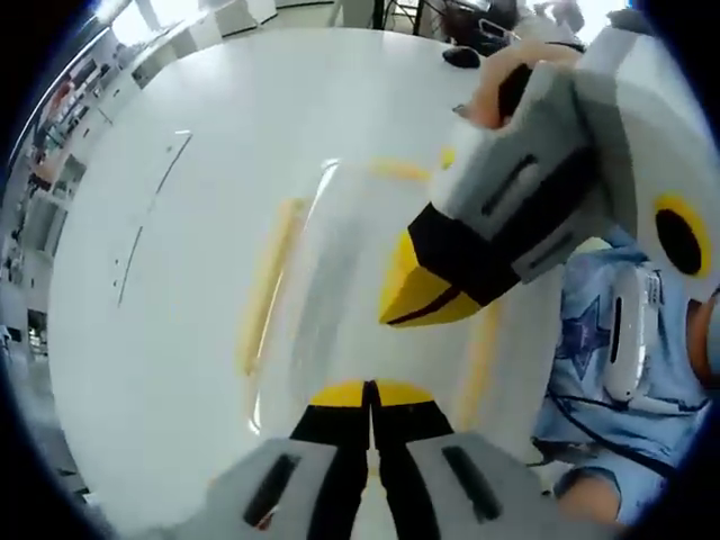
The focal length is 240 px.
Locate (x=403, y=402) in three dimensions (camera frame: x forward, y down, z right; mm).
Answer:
(77, 49, 14)

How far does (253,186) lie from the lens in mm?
235

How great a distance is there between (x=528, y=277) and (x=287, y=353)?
0.632 ft

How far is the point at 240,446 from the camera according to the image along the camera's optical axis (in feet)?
0.551

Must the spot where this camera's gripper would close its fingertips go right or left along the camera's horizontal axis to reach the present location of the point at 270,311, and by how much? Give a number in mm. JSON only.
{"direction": "left", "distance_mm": 85}

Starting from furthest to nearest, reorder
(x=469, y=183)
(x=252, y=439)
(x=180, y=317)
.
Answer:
(x=180, y=317)
(x=252, y=439)
(x=469, y=183)

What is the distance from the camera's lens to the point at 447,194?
6.9cm

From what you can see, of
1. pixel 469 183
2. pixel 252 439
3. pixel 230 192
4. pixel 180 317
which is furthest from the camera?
pixel 230 192

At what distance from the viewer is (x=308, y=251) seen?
0.218 m

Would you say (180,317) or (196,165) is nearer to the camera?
(180,317)

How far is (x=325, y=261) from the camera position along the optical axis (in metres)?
0.216

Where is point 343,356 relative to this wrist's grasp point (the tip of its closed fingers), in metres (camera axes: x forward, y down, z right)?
(0.072, 0.026, -0.017)

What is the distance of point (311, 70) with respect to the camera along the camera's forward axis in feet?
0.973

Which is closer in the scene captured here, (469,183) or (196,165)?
(469,183)

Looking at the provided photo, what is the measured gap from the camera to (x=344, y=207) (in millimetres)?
229

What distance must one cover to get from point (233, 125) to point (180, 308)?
26.3cm

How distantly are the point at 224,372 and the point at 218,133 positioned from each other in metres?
0.322

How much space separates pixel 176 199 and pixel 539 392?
50.8 cm

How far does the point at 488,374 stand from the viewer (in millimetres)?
193

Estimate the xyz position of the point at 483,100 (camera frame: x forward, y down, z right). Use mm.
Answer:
(63, -61, 43)

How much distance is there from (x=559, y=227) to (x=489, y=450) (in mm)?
83

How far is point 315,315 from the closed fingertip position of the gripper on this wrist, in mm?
91

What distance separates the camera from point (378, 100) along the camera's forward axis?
0.272 metres

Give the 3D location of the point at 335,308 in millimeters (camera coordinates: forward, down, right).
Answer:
(206, 35, -27)

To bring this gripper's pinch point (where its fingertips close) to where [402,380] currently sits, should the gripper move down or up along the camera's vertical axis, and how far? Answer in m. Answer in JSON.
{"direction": "down", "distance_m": 0.049}

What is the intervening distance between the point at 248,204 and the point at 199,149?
0.160 metres

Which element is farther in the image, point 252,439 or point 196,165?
point 196,165
